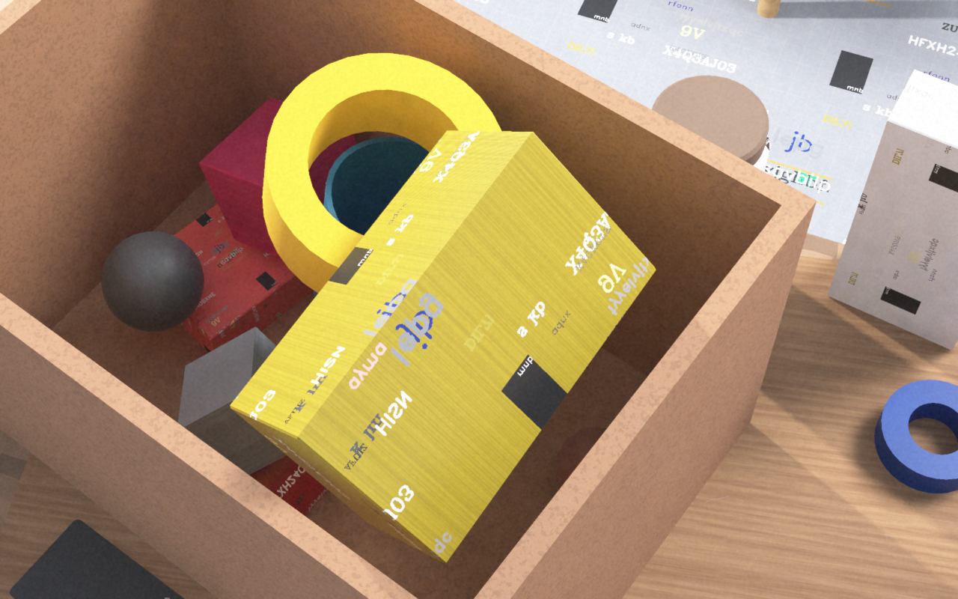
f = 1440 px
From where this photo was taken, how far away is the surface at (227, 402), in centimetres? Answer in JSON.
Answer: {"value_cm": 70.3}
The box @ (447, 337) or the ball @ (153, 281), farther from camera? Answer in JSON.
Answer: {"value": "ball"}
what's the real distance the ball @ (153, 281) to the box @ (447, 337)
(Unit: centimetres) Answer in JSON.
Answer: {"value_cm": 26.5}
